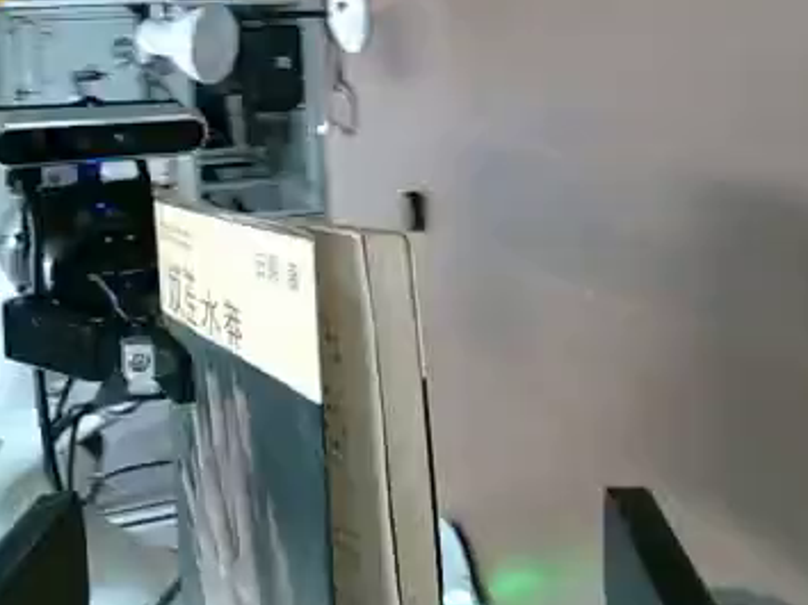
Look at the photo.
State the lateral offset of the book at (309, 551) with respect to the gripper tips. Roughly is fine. Left by 2 cm
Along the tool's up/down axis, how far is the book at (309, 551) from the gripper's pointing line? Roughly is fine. Down by 8 cm
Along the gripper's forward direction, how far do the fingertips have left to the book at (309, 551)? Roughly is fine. 12 cm
